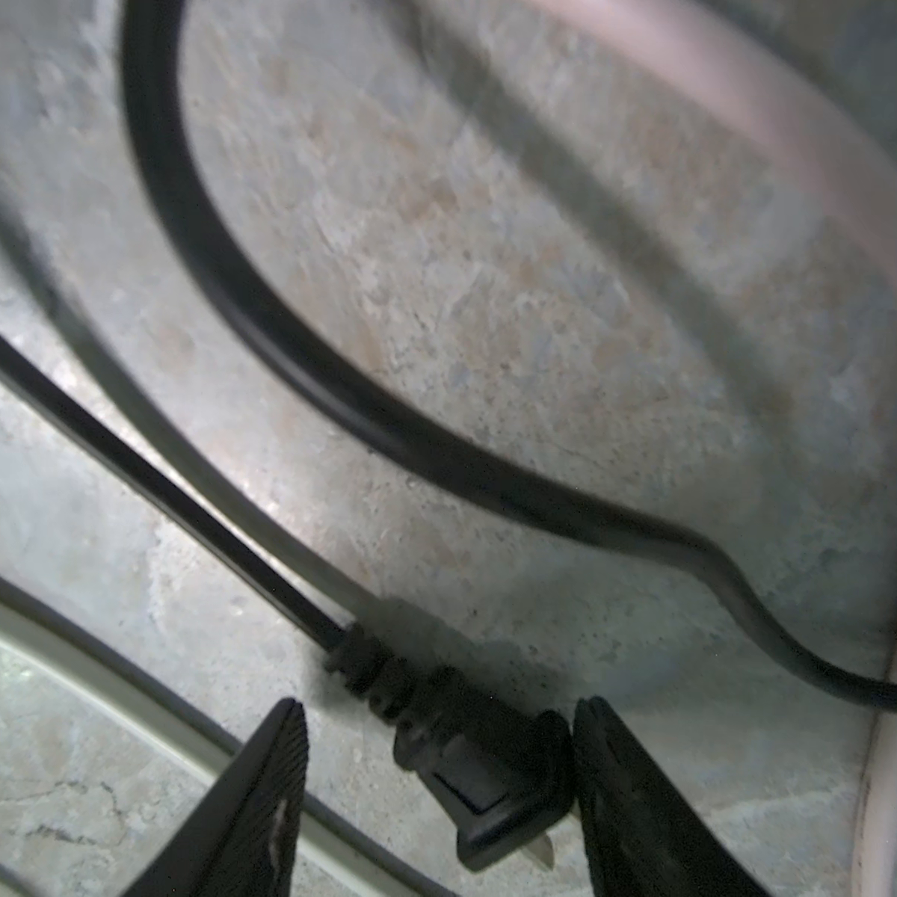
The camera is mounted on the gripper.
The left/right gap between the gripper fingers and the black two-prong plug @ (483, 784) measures 0.01 m to the right.
